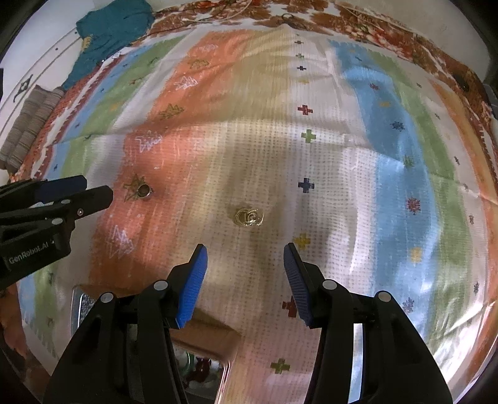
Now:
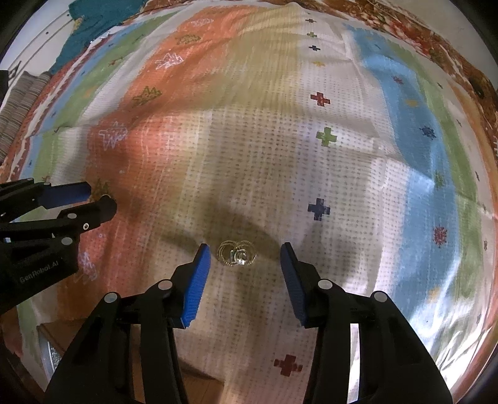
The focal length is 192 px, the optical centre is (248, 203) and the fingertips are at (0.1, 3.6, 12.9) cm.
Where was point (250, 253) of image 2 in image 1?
[258, 216]
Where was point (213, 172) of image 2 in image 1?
[229, 165]
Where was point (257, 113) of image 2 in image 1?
[259, 123]
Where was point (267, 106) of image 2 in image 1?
[265, 117]
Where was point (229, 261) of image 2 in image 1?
[244, 221]
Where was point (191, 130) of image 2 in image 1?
[212, 135]
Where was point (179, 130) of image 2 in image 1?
[203, 135]
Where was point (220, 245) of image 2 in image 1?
[237, 213]
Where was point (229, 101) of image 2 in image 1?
[239, 114]
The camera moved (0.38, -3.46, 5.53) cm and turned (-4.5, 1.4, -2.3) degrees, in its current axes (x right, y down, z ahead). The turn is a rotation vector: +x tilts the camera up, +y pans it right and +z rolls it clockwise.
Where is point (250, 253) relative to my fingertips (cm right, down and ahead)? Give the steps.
In image 1: (258, 216)
Lens distortion: small
Without the rotation = (258, 216) rotated by (4.5, -1.4, 2.3) degrees = (253, 201)
Disparity in y = 201 - 253 = -52 px
Pixels from centre = 201 - 203 = -2 px
Depth = (focal length * move down - pixels from centre * move ahead) / disparity = (192 * (-3.46) - (-2) * 5.53) / (-52) = (-664.32 - (-11.06)) / (-52) = -653.26 / (-52) = 12.6 cm
Right of the camera = (x - centre x) * depth / focal length = (250 - 248) * 12.6 / 192 = 0.1 cm
Down from the camera = (y - centre y) * depth / focal length = (253 - 203) * 12.6 / 192 = 3.3 cm
From the fingertips = (right, down, depth) - fingertips = (0.1, 3.3, 12.6) - (0.1, 3.6, 12.9) = (0.0, -0.3, -0.3) cm
Is that point where the fingertips would close? yes
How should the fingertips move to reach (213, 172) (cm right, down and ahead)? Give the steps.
In image 1: (229, 165)
Lens distortion: small
Without the rotation = (229, 165) rotated by (4.5, -1.4, 2.3) degrees = (226, 148)
Disparity in y = 148 - 172 = -24 px
Pixels from centre = 148 - 203 = -55 px
Depth = (focal length * move down - pixels from centre * move ahead) / disparity = (192 * (-3.46) - (-55) * 5.53) / (-24) = (-664.32 - (-304.15)) / (-24) = -360.17 / (-24) = 15.0 cm
Right of the camera = (x - centre x) * depth / focal length = (213 - 248) * 15.0 / 192 = -2.7 cm
Down from the camera = (y - centre y) * depth / focal length = (172 - 203) * 15.0 / 192 = -2.4 cm
From the fingertips = (right, down, depth) - fingertips = (-2.7, -2.4, 15.0) - (0.1, 3.6, 12.9) = (-2.8, -6.0, 2.1) cm
Is that point where the fingertips would close? no
